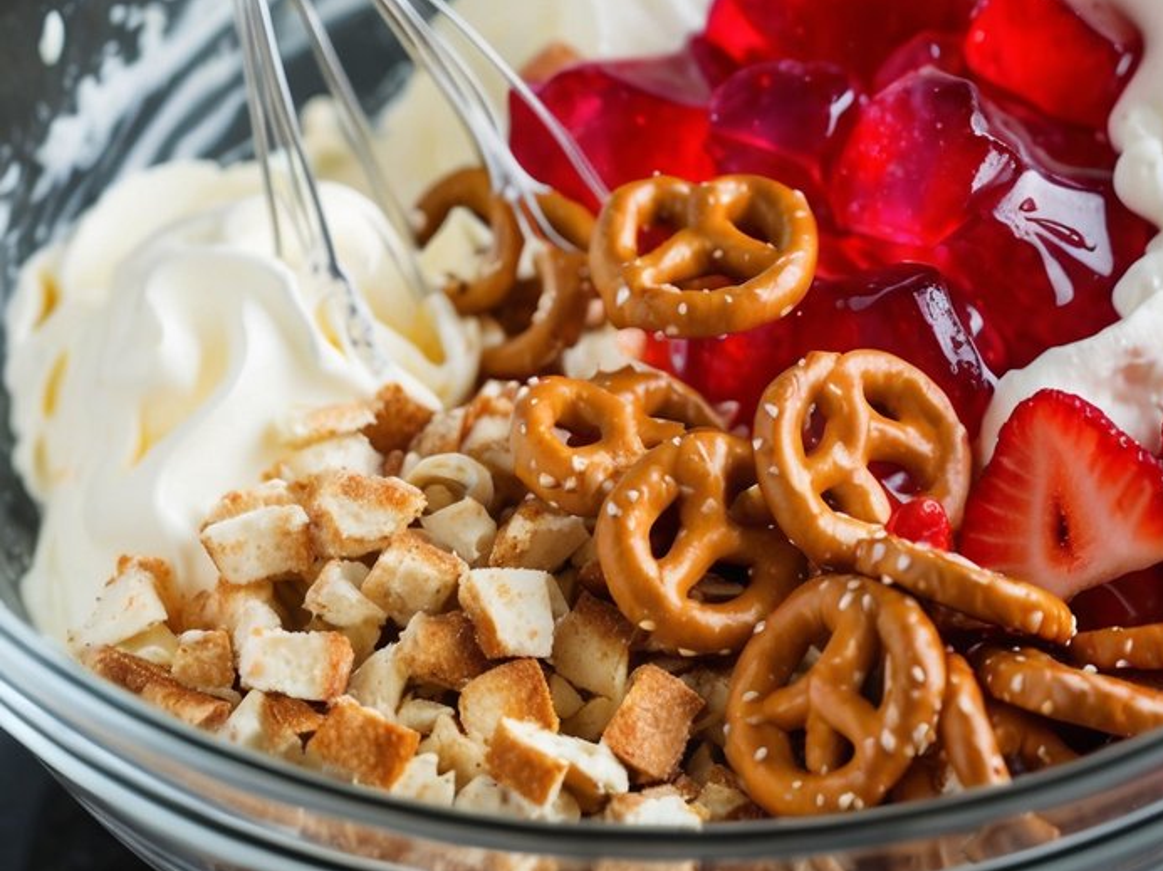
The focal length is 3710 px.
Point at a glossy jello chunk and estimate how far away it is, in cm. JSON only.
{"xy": [841, 328], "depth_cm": 63.1}
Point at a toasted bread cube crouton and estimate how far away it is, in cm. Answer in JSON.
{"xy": [551, 764], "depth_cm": 56.6}
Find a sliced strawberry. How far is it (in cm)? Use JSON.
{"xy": [1069, 499], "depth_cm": 60.1}
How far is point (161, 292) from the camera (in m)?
0.67
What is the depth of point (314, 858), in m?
0.55
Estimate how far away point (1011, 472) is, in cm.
60.8
